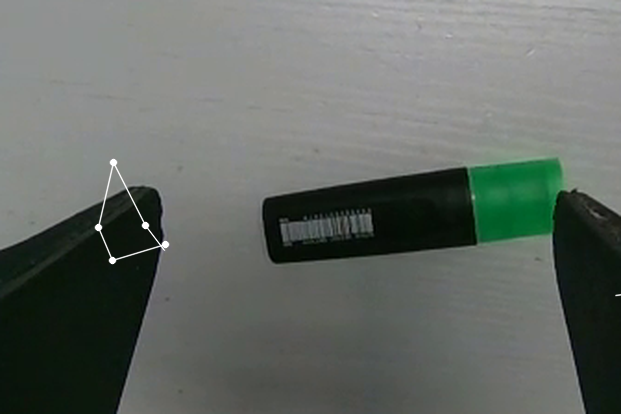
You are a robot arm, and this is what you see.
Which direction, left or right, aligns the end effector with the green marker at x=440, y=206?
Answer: The side of the gripper that the green marker at x=440, y=206 is on is the right.
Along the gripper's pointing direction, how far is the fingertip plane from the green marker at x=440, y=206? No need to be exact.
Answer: The approach-axis offset between the TCP and the green marker at x=440, y=206 is 0.05 meters.
